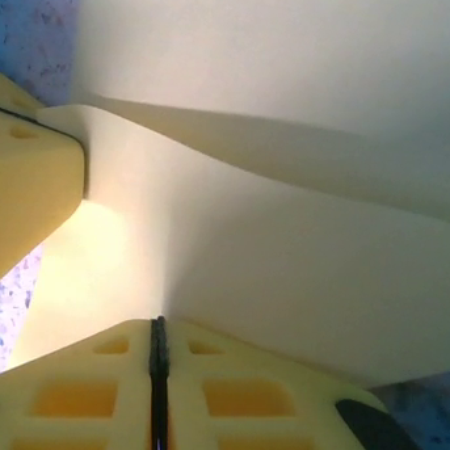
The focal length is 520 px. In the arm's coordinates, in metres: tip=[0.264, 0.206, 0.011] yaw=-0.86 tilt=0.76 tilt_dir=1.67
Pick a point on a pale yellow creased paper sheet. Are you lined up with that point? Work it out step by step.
Pale yellow creased paper sheet: at (375, 294)
Spot straight below the gripper: (169, 341)
Error right in the image: about 0.036 m
Error up in the image: about 0.016 m
Image right, in the arm's axes = (cos(yaw), sin(yaw)) = (cos(-0.86), sin(-0.86)) = (0.652, -0.758)
Image up, in the arm's axes = (-sin(yaw), cos(yaw)) = (0.758, 0.652)
Move = error right * image right + error up * image up = 0.036 * (0.652, -0.758) + 0.016 * (0.758, 0.652) = (0.036, -0.017) m
New position = tip + move = (0.264, 0.206) + (0.036, -0.017) = (0.300, 0.189) m
Distance to move = sqrt(0.036^2 + (-0.017)^2) = 0.040 m
Lined up (within 0.02 m)? 0.040 >= 0.02, so no
